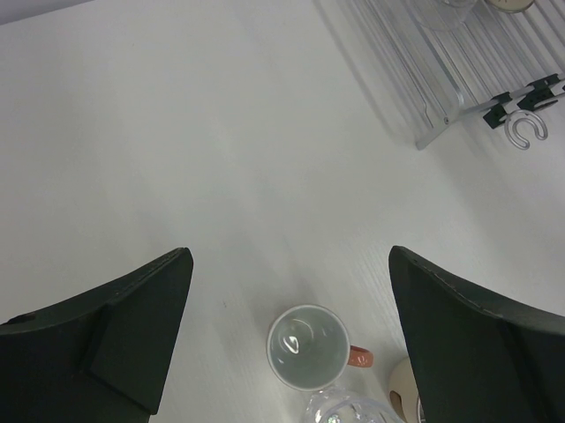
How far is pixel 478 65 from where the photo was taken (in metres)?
0.47

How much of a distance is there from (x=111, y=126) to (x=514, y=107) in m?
0.48

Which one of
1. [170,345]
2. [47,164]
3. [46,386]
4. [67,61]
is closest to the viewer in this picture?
[46,386]

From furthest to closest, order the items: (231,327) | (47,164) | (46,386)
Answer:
1. (47,164)
2. (231,327)
3. (46,386)

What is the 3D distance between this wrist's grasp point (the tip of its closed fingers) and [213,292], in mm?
241

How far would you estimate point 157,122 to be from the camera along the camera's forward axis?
409 mm

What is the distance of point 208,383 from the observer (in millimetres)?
344

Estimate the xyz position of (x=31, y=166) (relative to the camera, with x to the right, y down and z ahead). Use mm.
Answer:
(-287, -51, 382)

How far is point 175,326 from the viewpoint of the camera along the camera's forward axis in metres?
0.13

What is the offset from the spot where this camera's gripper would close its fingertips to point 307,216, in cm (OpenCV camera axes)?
(2.3, -1.4, 24.8)

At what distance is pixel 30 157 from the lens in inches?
15.14

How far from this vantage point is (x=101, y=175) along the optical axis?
1.269ft

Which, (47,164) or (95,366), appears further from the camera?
(47,164)

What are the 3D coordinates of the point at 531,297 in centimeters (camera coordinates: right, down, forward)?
(28.5, 10.0, 39.8)

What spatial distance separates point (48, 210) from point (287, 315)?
0.940 ft

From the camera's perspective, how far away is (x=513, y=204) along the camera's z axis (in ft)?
1.40

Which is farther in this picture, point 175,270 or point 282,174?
point 282,174

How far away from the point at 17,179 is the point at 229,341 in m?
0.29

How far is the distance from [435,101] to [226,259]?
1.108 ft

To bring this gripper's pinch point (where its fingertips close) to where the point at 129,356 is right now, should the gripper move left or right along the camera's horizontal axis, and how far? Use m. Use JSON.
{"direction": "left", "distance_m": 0.044}

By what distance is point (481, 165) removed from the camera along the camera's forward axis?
0.44m

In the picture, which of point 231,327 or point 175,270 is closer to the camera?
point 175,270

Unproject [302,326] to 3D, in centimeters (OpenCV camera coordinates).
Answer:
(1.6, 12.1, 36.3)

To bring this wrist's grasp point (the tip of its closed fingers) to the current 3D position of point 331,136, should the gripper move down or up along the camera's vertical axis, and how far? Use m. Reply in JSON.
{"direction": "up", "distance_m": 0.113}

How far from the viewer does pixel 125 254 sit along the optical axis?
0.37 m

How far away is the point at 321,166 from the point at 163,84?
0.718 ft

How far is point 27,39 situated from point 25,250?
0.26 metres
